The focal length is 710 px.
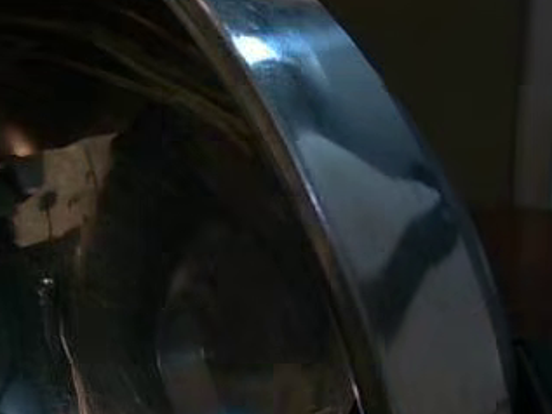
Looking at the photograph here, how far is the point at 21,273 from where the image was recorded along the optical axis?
0.547 feet

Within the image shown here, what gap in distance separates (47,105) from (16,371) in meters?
0.064

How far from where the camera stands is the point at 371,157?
6.9 centimetres

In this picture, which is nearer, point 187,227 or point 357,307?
point 357,307

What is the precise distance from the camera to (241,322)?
5.21 inches

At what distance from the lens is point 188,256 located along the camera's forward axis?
0.140 m

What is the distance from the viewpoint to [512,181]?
98.0 cm

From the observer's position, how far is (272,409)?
131mm

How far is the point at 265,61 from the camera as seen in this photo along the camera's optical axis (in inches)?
2.66

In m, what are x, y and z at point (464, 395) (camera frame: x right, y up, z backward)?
(0.019, -0.019, -0.067)

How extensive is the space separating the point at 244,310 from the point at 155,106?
1.57 inches

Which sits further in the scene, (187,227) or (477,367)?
(187,227)

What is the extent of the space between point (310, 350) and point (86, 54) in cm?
6.7

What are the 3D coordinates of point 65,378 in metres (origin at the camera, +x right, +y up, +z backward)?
(-0.047, -0.039, -0.166)

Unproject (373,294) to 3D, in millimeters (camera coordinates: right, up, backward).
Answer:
(9, -8, -63)

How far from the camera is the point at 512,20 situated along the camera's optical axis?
91.0 centimetres

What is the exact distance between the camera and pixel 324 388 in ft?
0.388

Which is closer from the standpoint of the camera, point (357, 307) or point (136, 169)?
point (357, 307)

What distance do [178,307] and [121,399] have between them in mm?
30

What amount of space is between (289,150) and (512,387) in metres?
0.037

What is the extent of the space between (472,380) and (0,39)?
11.1 centimetres
